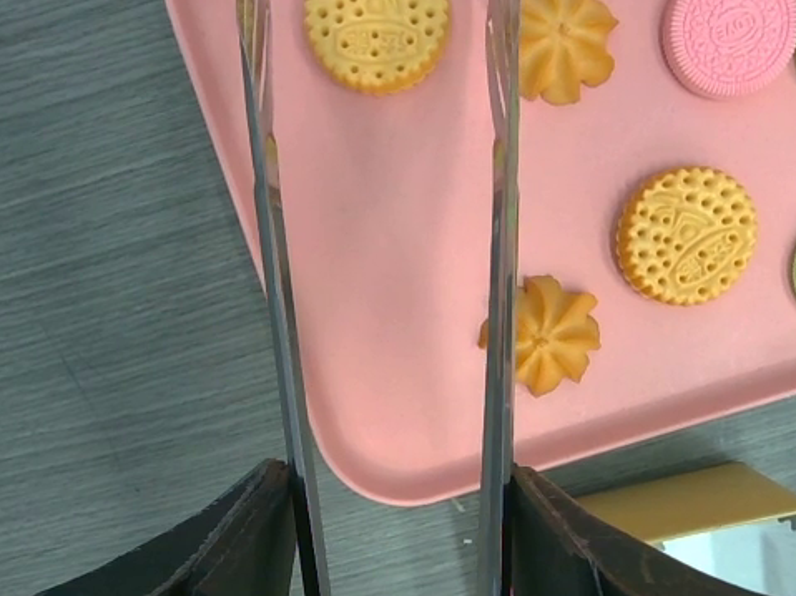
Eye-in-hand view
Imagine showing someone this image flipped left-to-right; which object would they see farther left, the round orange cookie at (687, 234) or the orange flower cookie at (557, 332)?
the round orange cookie
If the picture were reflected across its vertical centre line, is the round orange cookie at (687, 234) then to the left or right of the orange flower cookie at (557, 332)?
left
